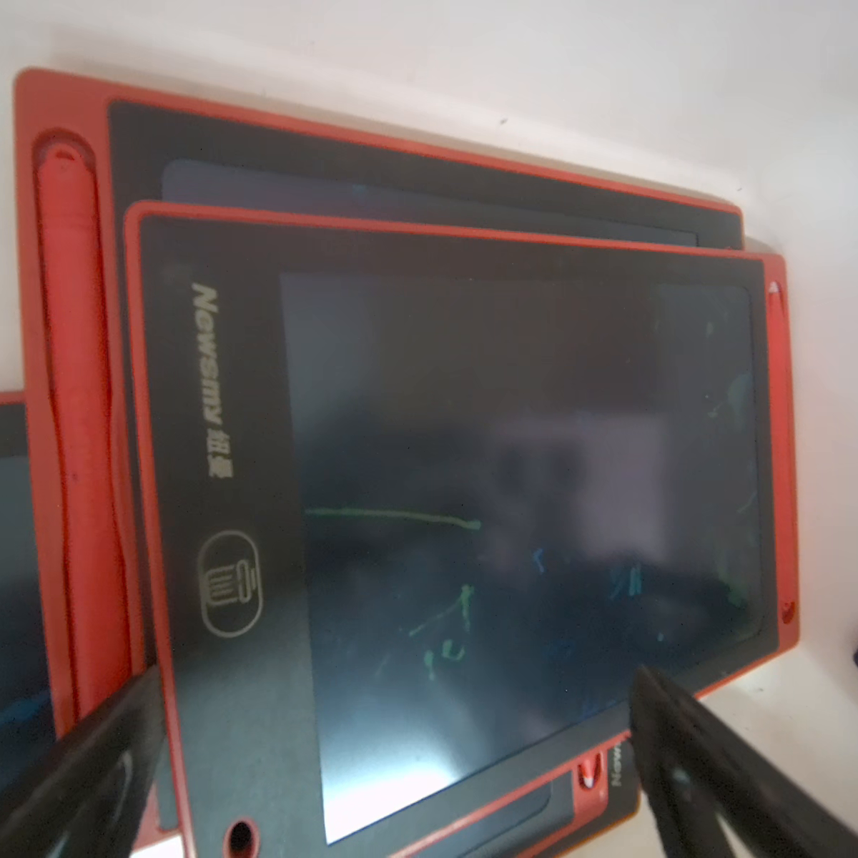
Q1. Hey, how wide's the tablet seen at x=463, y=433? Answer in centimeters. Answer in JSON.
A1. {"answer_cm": 14.7}

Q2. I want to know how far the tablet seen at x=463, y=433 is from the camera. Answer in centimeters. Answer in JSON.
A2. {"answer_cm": 12.8}

